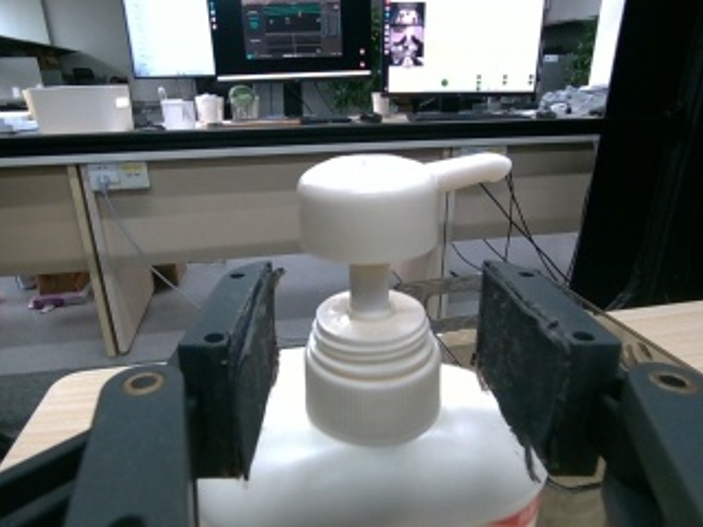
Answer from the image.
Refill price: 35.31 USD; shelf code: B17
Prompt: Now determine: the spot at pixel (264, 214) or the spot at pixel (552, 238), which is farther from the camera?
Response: The spot at pixel (552, 238).

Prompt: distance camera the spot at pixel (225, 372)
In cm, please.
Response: 7.0 centimeters.

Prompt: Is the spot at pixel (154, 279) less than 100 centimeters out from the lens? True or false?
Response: False.

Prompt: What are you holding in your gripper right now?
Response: Nothing, the jaws are open

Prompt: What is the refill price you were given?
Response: 35.31 USD

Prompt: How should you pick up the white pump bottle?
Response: Grip below the pump head, without pressing it down

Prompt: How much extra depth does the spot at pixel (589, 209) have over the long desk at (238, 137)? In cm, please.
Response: 33.8 centimeters.

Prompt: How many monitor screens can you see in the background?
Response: There are three monitor screens.

